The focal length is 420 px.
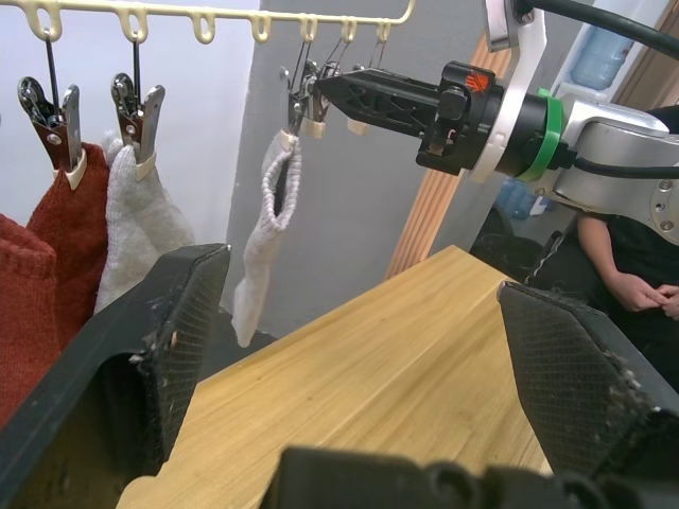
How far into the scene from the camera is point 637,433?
6.2 cm

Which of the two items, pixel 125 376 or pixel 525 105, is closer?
pixel 125 376

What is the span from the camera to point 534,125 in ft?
0.768

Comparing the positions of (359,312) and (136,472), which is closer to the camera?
(136,472)

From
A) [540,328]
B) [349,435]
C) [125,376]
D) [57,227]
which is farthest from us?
[349,435]

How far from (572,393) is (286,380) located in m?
0.310

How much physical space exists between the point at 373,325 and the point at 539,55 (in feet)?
0.984

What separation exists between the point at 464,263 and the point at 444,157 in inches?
15.21

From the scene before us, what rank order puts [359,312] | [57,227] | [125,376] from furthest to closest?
[359,312] → [57,227] → [125,376]

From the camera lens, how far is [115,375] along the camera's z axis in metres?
0.061

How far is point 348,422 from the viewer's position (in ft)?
1.112

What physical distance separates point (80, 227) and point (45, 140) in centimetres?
4.8

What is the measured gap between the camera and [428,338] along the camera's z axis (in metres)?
0.451

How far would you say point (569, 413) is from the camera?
75 millimetres

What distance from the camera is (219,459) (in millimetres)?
289

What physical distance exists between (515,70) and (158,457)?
0.239 meters

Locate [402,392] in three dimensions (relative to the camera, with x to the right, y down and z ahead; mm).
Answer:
(60, 119, 379)

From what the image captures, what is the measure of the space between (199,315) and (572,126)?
0.235 metres

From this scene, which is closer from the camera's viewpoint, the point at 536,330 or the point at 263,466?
the point at 536,330

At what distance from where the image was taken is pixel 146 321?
6.6cm

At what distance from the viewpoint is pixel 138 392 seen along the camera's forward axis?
6.3 cm

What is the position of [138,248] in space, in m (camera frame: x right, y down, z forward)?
(-0.113, -0.006, 0.244)

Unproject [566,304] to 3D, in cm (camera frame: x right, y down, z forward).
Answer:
(4.5, 0.9, 8.2)
